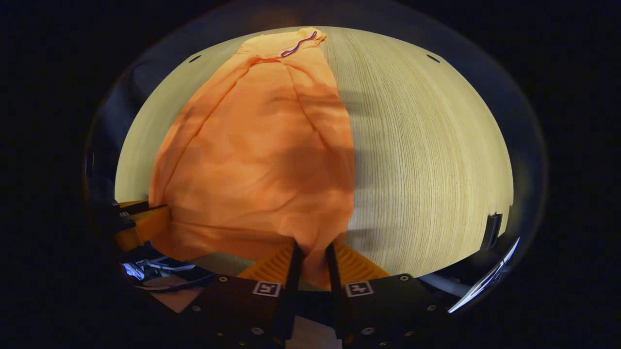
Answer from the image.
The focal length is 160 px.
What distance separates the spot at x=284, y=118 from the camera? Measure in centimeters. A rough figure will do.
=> It's roughly 15 cm from the lens.
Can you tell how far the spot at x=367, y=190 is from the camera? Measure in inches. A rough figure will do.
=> About 6 in.
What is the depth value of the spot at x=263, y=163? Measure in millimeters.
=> The depth is 143 mm.
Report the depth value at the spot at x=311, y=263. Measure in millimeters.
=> About 119 mm from the camera.
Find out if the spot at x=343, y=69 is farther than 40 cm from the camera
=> nope
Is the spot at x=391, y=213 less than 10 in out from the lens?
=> yep
